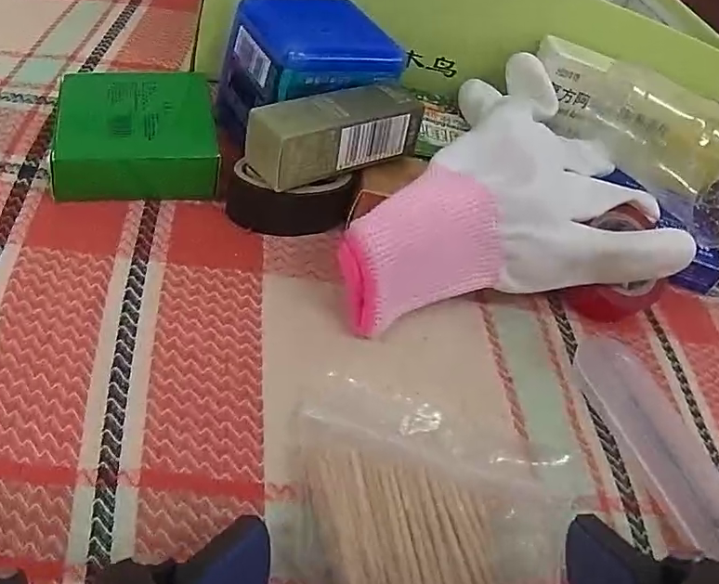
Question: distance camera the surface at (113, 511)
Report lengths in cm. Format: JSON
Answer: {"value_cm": 15.9}

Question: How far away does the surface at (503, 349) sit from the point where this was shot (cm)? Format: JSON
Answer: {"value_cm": 23.8}

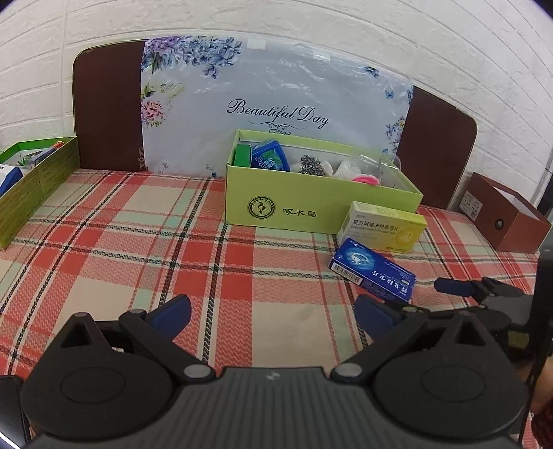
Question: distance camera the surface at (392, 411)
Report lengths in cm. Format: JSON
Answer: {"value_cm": 4.2}

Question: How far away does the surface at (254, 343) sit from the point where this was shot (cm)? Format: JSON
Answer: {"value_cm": 22.6}

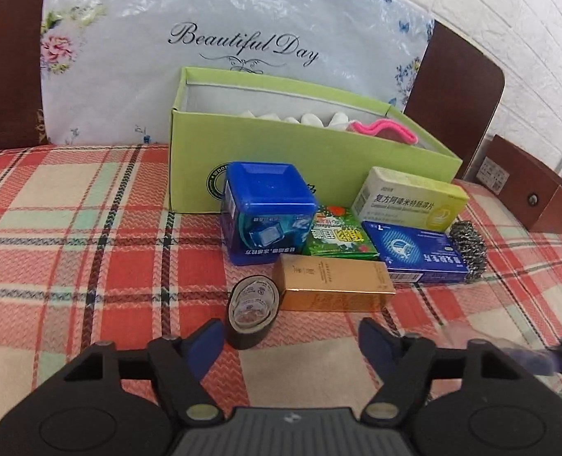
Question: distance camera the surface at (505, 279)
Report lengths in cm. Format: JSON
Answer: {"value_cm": 30.3}

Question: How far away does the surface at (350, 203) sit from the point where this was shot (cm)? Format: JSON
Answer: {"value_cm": 28.2}

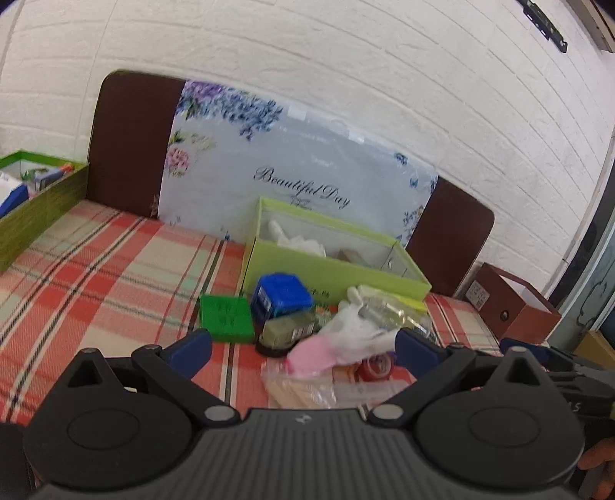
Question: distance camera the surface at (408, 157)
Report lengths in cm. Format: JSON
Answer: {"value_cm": 48.9}

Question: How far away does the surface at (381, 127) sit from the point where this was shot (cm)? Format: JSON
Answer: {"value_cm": 46.5}

